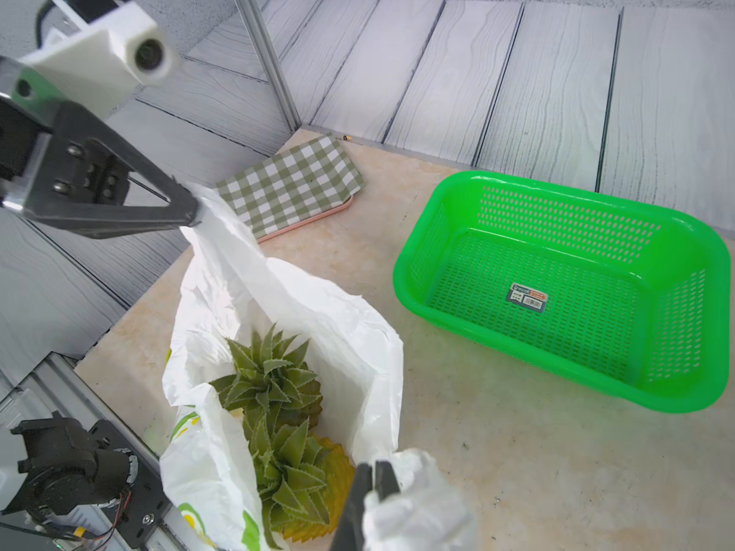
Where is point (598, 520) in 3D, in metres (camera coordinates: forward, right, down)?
(0.324, 0.259, 0.256)

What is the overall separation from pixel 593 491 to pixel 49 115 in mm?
564

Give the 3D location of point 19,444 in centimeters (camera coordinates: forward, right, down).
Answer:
(33.4, -37.5, 16.9)

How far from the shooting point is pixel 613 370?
1.282 ft

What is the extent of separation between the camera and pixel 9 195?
0.568 feet

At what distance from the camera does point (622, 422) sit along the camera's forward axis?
1.205ft

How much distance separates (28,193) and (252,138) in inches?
26.92

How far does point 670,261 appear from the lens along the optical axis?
40.8 cm

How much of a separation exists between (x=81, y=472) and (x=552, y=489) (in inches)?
21.97

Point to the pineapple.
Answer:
[275, 405]

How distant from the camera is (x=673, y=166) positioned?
1.552ft

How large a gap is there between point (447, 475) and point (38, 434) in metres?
0.477

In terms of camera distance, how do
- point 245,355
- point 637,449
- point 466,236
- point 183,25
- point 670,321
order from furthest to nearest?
point 183,25, point 466,236, point 670,321, point 637,449, point 245,355

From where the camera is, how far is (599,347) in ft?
1.347

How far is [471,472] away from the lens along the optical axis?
37.1cm

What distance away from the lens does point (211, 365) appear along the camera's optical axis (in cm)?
25.9

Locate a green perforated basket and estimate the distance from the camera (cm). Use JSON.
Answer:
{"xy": [562, 285], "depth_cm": 47.2}

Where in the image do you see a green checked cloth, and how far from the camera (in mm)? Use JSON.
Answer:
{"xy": [289, 186], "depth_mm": 703}

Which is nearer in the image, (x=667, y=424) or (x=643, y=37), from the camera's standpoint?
(x=667, y=424)

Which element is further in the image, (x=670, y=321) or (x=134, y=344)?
(x=134, y=344)
